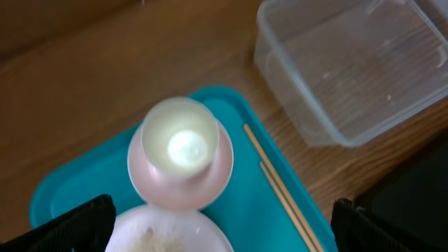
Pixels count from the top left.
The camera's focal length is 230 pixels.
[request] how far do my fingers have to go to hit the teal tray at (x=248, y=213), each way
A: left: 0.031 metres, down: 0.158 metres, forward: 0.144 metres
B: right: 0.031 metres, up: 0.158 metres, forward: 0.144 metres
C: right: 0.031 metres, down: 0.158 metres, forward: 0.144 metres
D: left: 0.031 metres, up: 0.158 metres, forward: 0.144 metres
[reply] C
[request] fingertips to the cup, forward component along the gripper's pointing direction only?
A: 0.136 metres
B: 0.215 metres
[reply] A
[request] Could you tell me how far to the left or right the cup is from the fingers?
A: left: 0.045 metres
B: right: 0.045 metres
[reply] A
